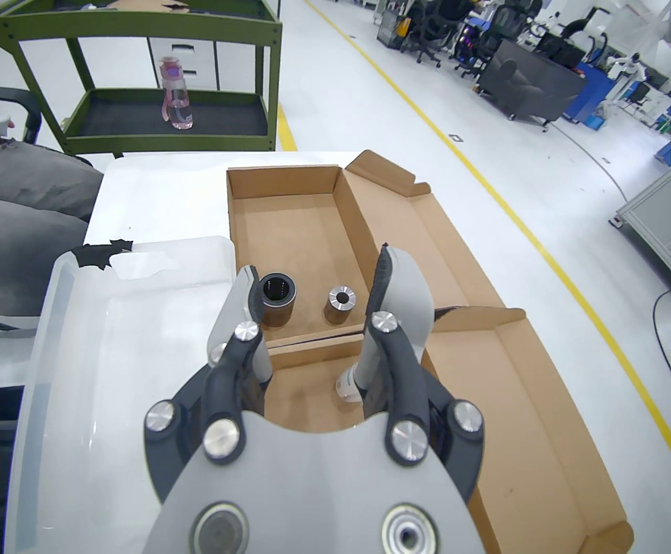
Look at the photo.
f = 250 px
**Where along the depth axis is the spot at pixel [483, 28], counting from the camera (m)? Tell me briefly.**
Roughly 3.15 m from the viewpoint.

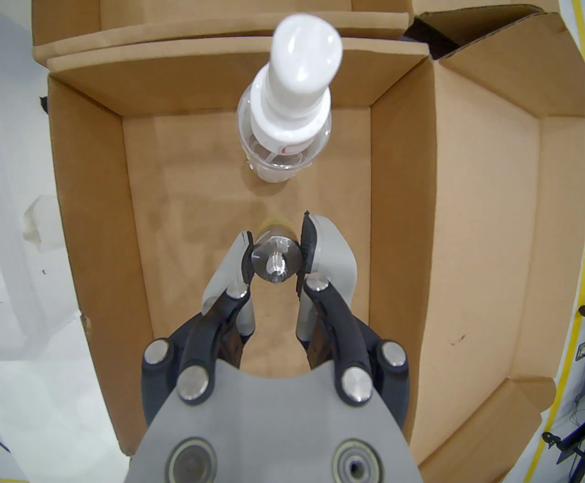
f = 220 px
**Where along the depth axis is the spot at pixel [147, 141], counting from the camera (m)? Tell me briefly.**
Roughly 0.17 m from the viewpoint.

